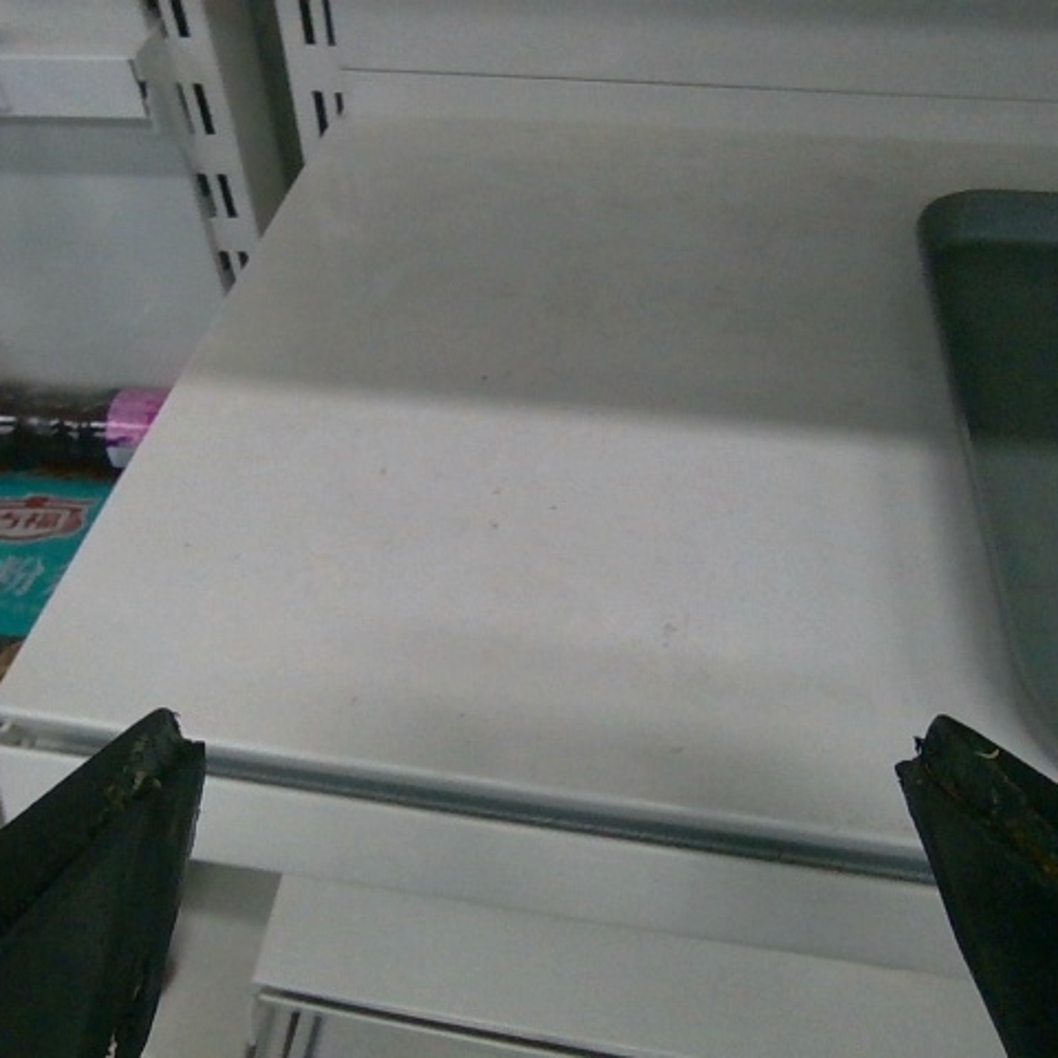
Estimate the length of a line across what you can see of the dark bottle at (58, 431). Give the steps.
Real size ≈ 5.1 cm
Opposite edges: (57, 464), (60, 392)
Apparent size = √((60 − 57)² + (464 − 392)²) = 72 px
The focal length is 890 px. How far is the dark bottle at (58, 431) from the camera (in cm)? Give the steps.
Depth = focal length × real size / apparent size = 890 × 5.1 / 72 = 63.0 cm
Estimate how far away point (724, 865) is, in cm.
20.7
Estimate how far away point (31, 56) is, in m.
0.424
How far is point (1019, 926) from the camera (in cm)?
8.3
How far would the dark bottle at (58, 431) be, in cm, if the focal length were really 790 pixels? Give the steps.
Depth = focal length × real size / apparent size = 790 × 5.1 / 72 = 56.0 cm
